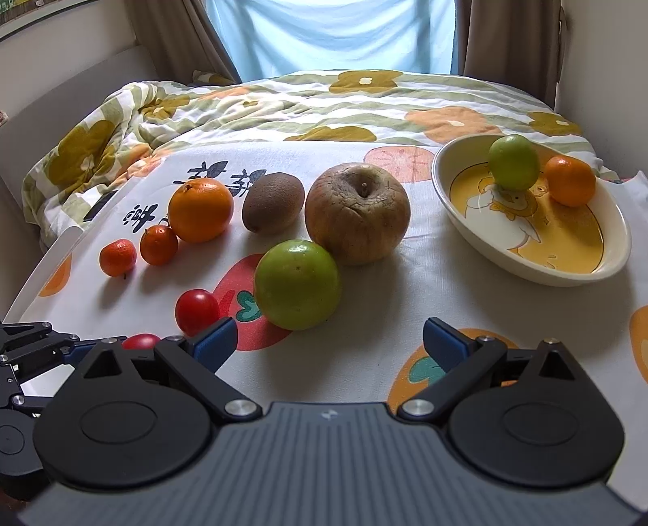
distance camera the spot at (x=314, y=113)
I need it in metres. 0.894
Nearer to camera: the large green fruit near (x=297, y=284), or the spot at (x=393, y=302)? large green fruit near (x=297, y=284)
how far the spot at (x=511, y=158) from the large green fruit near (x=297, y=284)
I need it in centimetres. 21.3
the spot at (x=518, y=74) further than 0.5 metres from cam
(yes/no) Yes
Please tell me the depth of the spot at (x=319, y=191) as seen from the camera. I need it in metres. 0.185
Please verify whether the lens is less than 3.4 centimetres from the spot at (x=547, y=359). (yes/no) No
